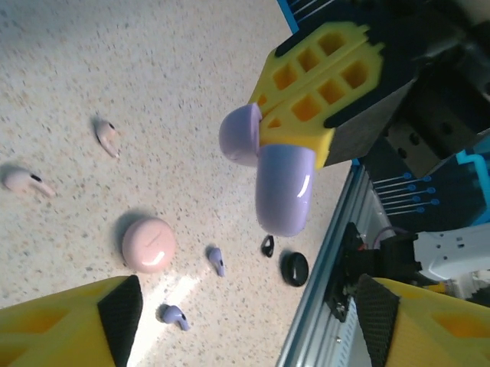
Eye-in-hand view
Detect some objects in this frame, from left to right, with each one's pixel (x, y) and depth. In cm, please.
pink earbud: [18, 180]; 20.2 cm
pink earbud: [105, 131]; 25.5 cm
pink earbud case: [149, 244]; 25.5 cm
lavender earbud: [172, 314]; 26.9 cm
lavender earbud: [215, 257]; 32.6 cm
black earbud: [267, 248]; 40.0 cm

